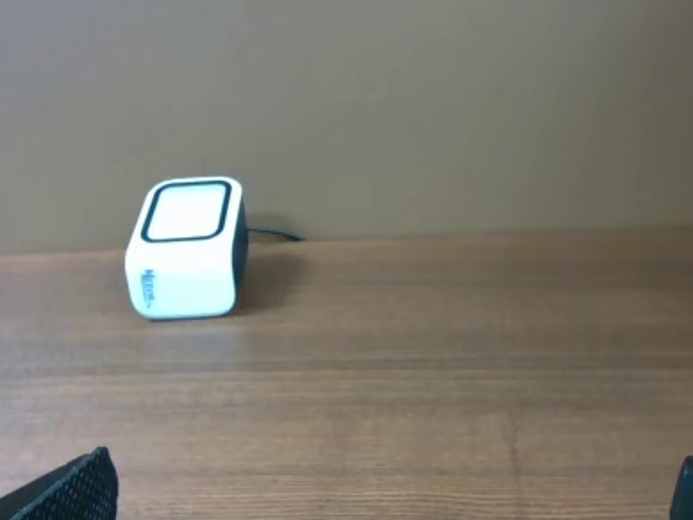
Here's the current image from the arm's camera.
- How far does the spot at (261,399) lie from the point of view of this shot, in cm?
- About 40.1 centimetres from the camera.
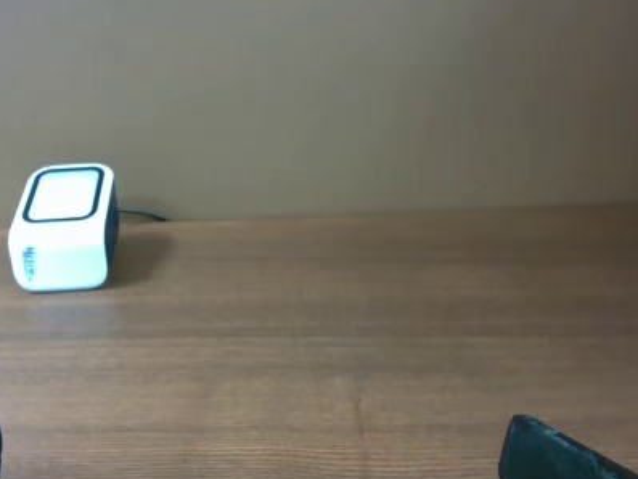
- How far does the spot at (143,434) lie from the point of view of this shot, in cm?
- About 31.8 centimetres from the camera.
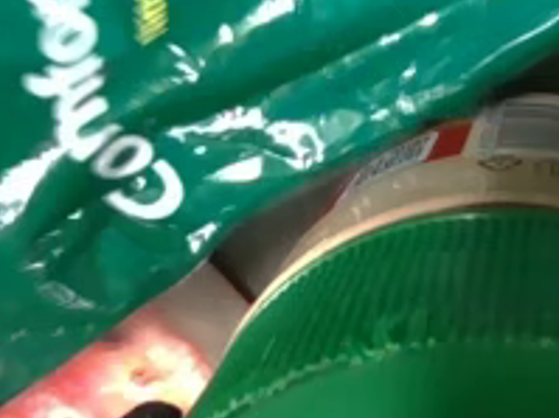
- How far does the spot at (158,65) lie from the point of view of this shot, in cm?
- About 13.5 centimetres from the camera.
